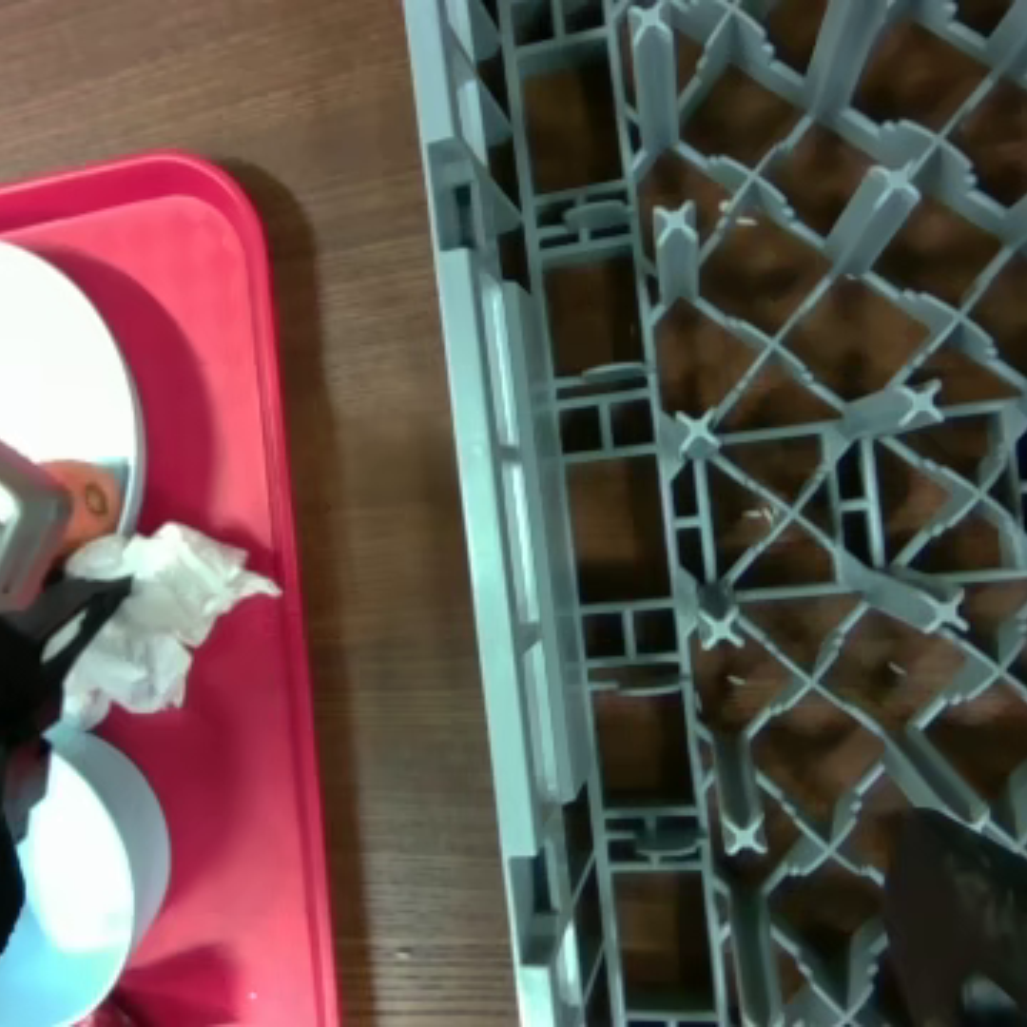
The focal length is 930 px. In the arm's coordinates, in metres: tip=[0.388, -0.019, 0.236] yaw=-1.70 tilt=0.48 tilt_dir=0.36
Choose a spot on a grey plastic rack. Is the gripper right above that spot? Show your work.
Grey plastic rack: at (840, 668)
Going straight down, the gripper lands at: (601, 607)
Error right in the image: about 0.079 m
Error up in the image: about -0.020 m
Image right, in the arm's axes = (cos(yaw), sin(yaw)) = (cos(-1.70), sin(-1.70)) = (-0.129, -0.992)
Image up, in the arm's axes = (-sin(yaw), cos(yaw)) = (0.992, -0.129)
Move = error right * image right + error up * image up = 0.079 * (-0.129, -0.992) + (-0.020) * (0.992, -0.129) = (-0.030, -0.076) m
Goal = tip + move = (0.388, -0.019) + (-0.030, -0.076) = (0.358, -0.095) m
Length of the move = sqrt((-0.030)^2 + (-0.076)^2) = 0.082 m
Lined up (within 0.02 m)? 0.082 >= 0.02, so no
